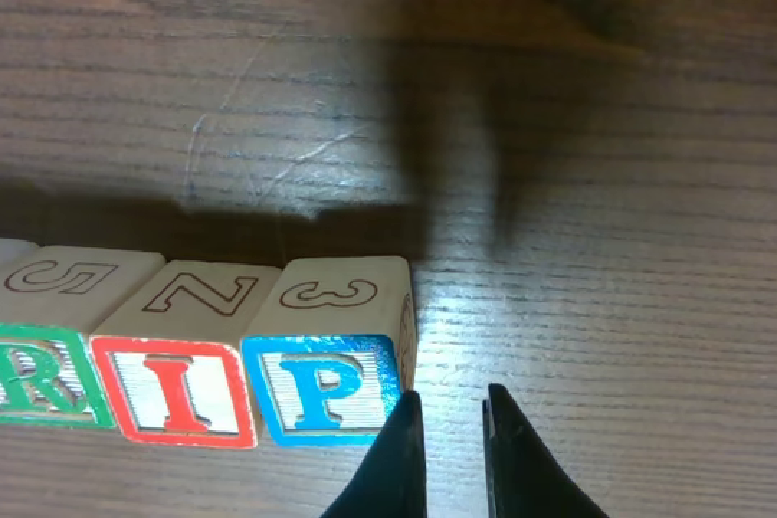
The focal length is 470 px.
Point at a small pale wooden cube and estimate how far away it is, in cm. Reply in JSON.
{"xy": [53, 292], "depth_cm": 9.7}
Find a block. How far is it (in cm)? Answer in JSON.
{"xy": [328, 344], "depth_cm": 8.8}
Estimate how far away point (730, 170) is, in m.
0.101
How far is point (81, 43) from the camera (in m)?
0.092
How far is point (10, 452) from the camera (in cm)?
15.0
